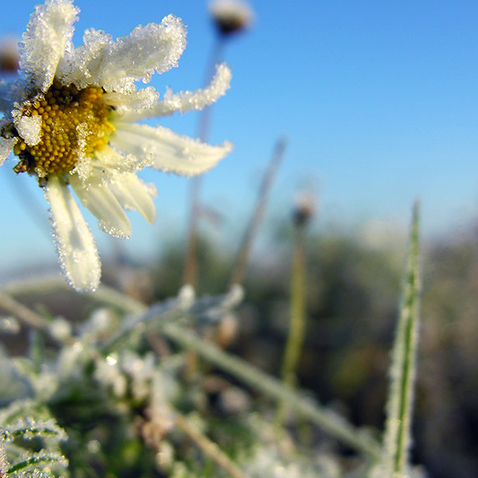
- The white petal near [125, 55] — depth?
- 9.5 centimeters
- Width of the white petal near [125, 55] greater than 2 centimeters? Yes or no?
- no
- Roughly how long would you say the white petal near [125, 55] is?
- 1.8 centimeters
